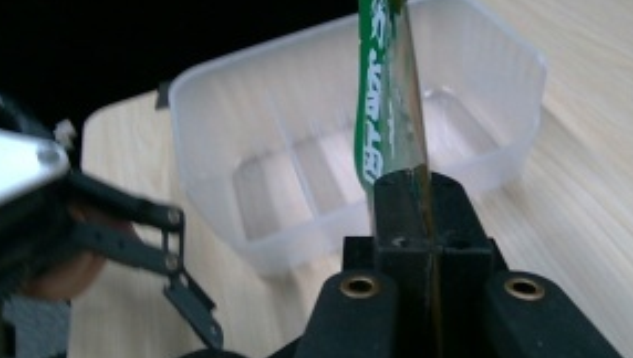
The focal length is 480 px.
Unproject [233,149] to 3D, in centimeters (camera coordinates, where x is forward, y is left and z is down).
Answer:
(41.3, 6.8, -2.5)

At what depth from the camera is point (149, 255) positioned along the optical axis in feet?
0.76

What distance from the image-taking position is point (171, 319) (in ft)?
1.10

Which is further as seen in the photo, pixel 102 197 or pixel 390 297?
pixel 102 197

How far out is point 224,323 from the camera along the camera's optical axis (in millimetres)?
325

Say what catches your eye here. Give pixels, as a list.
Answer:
- clear plastic tub [339, 149]
- packet [384, 74]

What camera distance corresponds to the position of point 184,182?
322mm

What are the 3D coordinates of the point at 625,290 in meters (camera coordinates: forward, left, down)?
(0.273, -0.187, 0.068)

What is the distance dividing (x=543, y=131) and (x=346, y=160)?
163mm

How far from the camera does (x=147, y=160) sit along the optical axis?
455 millimetres

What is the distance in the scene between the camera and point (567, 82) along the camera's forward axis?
407 mm

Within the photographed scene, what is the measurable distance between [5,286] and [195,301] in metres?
0.08

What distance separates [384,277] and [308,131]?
0.35m

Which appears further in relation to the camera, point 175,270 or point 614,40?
point 614,40

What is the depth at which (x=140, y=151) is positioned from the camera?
465 mm

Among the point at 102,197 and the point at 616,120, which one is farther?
the point at 616,120

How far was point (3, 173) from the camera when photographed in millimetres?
177

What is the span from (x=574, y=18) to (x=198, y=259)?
0.43 m
